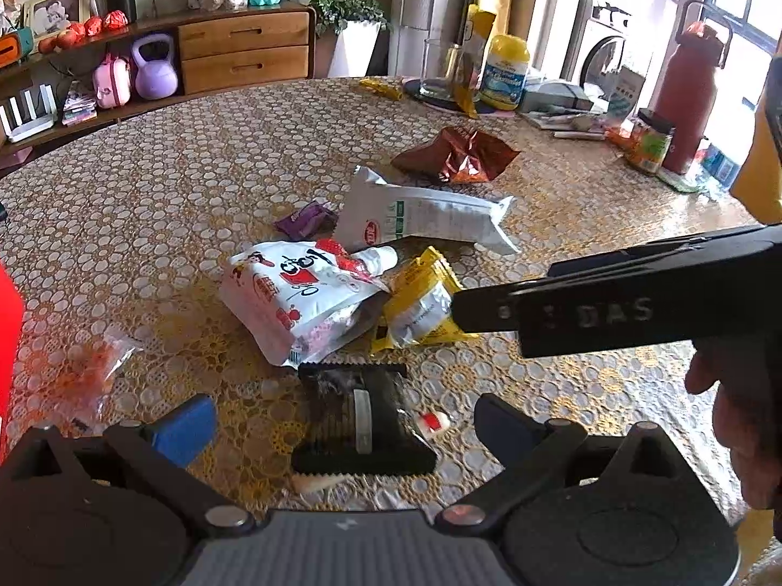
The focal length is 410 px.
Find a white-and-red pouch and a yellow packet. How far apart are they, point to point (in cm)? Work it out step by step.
White-and-red pouch: at (302, 298), depth ≈ 20.5 cm
Yellow packet: at (420, 303), depth ≈ 21.1 cm
Gap in the image plane ≈ 6.2 cm
Depth gap = 21.1 − 20.5 = 0.6 cm
Total distance = √(gap in the image plane² + depth gap²) = √(6.2² + 0.6²) = 6.2 cm
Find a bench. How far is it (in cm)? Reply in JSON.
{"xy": [177, 174], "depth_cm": 34.9}
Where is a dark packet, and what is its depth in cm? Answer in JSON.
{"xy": [361, 422], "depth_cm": 15.6}
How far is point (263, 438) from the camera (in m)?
0.189
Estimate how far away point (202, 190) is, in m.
0.332
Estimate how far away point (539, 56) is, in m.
1.362
